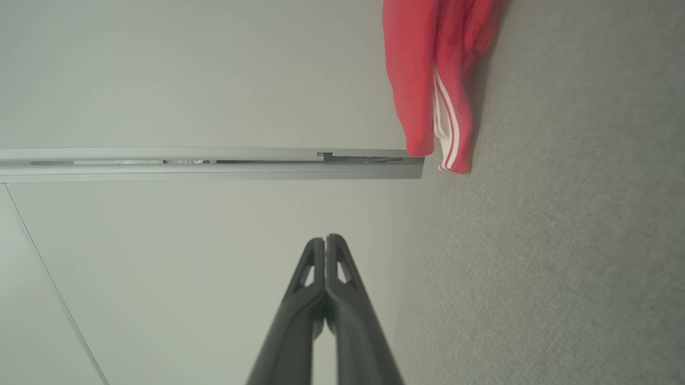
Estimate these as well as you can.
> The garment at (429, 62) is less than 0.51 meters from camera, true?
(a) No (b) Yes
(b)
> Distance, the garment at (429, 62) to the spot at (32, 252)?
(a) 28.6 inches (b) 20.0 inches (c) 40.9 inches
(c)
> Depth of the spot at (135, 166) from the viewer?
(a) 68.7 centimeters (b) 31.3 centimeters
(a)
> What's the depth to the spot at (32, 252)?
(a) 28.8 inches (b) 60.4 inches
(a)
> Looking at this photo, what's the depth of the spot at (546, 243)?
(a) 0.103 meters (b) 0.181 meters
(b)
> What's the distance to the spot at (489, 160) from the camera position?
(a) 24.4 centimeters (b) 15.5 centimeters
(a)
